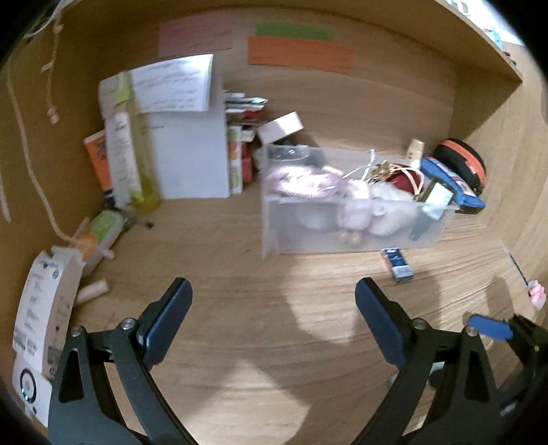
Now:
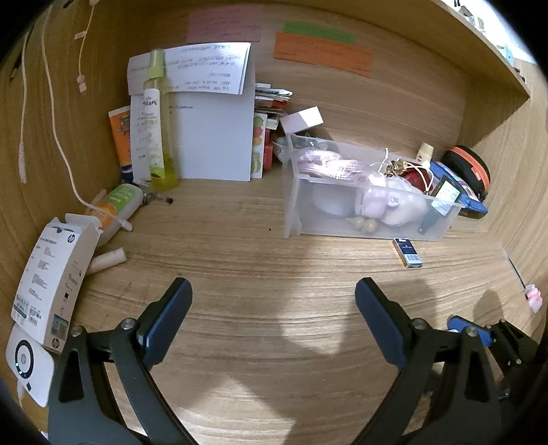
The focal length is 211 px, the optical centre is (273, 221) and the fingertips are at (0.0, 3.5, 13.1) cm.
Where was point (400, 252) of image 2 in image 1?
[388, 265]
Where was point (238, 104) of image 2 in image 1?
[208, 119]
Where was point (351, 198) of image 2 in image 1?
[331, 212]
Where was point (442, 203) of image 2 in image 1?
[434, 208]
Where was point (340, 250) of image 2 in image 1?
[323, 268]
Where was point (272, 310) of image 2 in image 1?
[248, 340]
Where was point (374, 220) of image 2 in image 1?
[359, 232]
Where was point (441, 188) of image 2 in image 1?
[432, 191]
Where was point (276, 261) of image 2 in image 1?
[253, 286]
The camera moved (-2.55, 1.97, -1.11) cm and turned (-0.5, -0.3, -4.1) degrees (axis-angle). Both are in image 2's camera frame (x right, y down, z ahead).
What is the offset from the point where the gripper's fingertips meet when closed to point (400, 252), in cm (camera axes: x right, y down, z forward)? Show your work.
Same point in image 1: (388, 265)
Lens distortion: too large to triangulate
Depth by eye ≈ 22.6 cm
Right of the camera ≈ 15.7 cm
Down from the camera ≈ 3.9 cm
Offset = (right, down, depth) - fingertips = (15.7, 3.9, 22.6) - (0.0, 3.5, 13.1) = (15.7, 0.4, 9.5) cm
Between the fingers? no
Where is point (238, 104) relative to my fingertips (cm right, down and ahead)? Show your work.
Same point in image 1: (208, 119)
Lens distortion: too large to triangulate
Depth by eye ≈ 26.2 cm
Right of the camera ≈ -5.0 cm
Down from the camera ≈ -16.6 cm
Offset = (right, down, depth) - fingertips = (-5.0, -16.6, 26.2) - (0.0, 3.5, 13.1) = (-5.0, -20.1, 13.1) cm
Between the fingers? no
